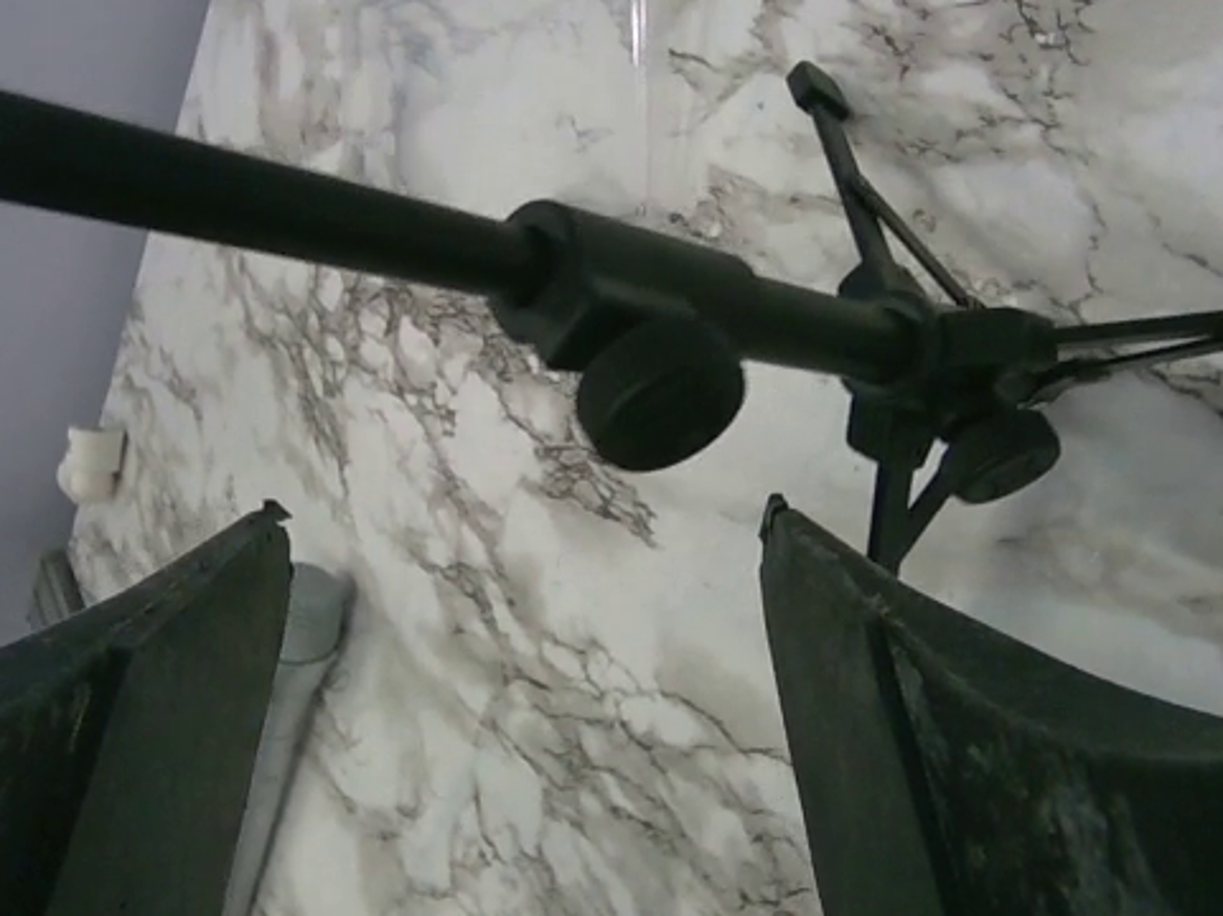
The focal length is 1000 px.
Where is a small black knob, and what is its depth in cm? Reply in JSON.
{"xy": [664, 390], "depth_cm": 12.1}
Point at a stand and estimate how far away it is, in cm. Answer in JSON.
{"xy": [642, 311], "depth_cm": 12.9}
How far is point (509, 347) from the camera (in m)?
0.393
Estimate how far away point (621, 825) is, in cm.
32.6
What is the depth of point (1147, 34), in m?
0.226
